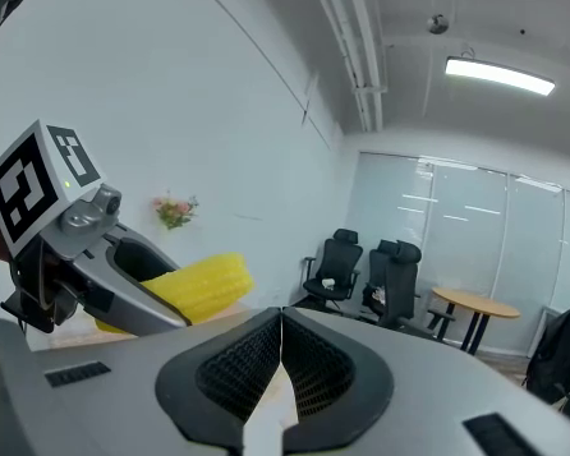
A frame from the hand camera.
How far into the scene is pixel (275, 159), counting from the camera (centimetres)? roughly 139 centimeters
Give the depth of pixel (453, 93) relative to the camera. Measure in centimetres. roughly 183 centimeters
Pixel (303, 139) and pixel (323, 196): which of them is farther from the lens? pixel (323, 196)
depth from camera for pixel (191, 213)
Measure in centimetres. roughly 78 centimeters
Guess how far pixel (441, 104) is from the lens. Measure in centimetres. roughly 196 centimeters
